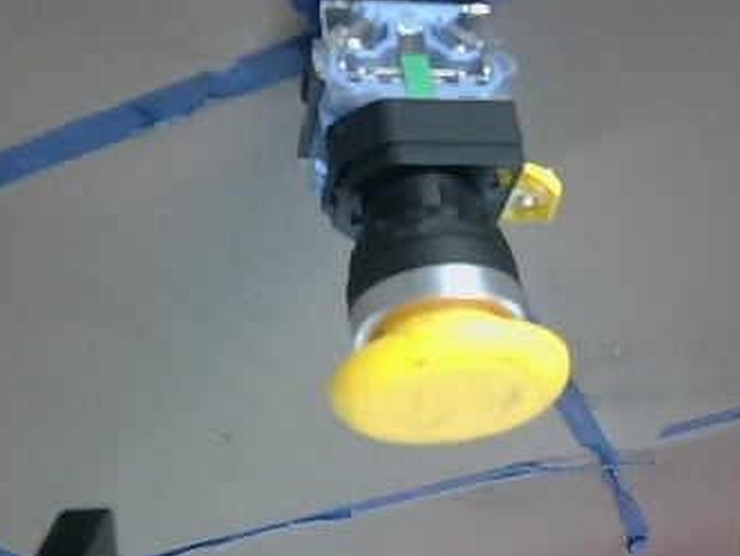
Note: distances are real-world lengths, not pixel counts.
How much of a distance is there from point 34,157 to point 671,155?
0.14m

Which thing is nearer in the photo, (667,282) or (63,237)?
(63,237)

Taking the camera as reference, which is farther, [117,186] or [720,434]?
[720,434]

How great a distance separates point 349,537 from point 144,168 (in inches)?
10.34

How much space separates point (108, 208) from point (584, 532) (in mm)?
318

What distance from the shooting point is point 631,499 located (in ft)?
1.47

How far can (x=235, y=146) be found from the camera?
0.22 meters

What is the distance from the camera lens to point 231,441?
0.35 metres

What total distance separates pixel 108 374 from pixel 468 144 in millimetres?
168

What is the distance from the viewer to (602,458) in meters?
0.41

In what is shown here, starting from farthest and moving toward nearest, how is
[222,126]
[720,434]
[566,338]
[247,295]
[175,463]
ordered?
[720,434] → [175,463] → [566,338] → [247,295] → [222,126]

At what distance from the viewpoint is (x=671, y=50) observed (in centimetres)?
21.3

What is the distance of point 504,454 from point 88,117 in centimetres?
23.0

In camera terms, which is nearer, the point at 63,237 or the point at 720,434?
the point at 63,237

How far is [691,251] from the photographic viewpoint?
280 millimetres

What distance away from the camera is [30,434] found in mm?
330

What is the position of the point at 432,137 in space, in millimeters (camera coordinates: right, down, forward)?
(10, -23, 170)

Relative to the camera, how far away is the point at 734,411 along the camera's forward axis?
0.38m

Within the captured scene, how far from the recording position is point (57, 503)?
0.38 m

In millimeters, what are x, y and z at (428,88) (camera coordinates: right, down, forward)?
(10, -32, 177)

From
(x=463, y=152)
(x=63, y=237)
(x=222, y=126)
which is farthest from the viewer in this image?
(x=63, y=237)

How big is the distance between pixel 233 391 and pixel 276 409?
2.0 cm

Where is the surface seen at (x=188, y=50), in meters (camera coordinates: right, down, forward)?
(-0.034, -0.043, 0.197)
